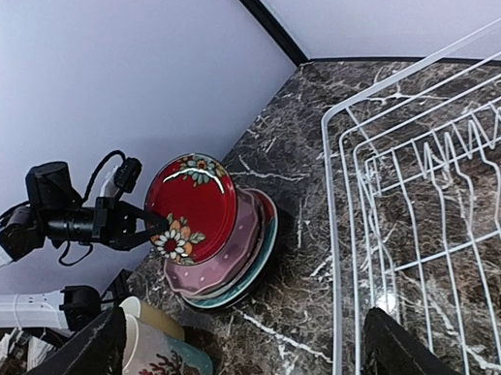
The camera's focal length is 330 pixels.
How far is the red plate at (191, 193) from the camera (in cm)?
47.7
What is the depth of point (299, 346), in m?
0.351
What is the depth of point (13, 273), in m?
0.645
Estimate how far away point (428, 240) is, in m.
0.326
